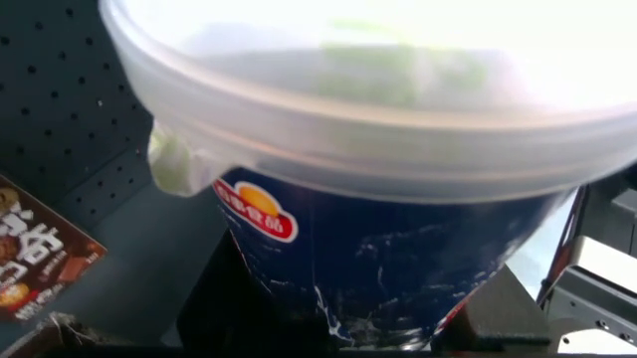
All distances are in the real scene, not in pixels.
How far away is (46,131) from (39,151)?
19mm

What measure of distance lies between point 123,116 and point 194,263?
16.7 centimetres

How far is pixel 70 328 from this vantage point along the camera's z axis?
0.156 meters

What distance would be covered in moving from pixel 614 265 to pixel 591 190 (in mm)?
112

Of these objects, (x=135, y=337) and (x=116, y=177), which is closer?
(x=135, y=337)

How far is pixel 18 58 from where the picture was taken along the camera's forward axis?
0.816ft

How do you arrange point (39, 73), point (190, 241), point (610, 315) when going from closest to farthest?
1. point (39, 73)
2. point (190, 241)
3. point (610, 315)

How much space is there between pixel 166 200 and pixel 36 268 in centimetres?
12.7

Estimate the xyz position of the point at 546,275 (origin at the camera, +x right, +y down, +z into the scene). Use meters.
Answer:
(0.348, 0.142, 0.495)

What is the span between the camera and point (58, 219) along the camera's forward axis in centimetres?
27.8

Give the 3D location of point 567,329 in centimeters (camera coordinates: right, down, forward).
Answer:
(34.4, 20.3, 44.8)

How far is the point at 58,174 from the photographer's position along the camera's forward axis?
12.13 inches

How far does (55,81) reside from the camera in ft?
0.896

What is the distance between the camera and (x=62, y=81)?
0.908 ft

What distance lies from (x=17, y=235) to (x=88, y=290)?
0.084 m

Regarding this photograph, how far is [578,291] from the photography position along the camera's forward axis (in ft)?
1.499

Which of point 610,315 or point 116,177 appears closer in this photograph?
point 116,177

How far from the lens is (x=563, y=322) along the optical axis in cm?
46.1

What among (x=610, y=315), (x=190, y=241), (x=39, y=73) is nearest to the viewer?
(x=39, y=73)

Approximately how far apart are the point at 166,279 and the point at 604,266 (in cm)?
55.4

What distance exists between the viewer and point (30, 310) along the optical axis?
0.296 m

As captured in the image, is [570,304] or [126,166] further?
[570,304]

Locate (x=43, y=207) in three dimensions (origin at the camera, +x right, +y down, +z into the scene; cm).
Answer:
(-22.6, 2.0, 26.4)
